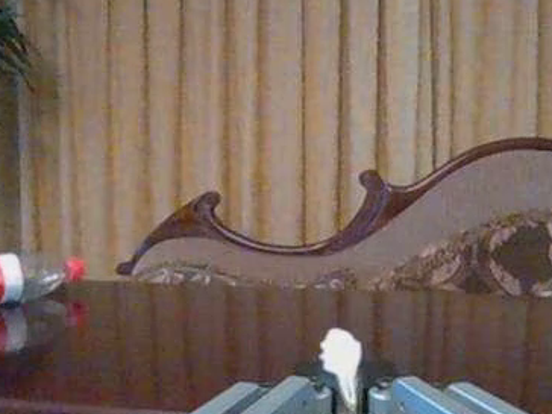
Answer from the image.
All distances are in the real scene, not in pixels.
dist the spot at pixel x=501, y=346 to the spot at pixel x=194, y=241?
Straight line: 160.0 centimetres.

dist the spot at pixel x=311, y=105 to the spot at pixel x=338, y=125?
Straight line: 14.3 centimetres.

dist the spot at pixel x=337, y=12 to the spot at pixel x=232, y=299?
Straight line: 198.4 centimetres.

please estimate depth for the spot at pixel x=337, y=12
It's about 249.4 centimetres away.

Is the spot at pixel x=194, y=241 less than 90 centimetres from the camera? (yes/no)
No

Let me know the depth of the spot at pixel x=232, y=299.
Roughly 76.7 centimetres.

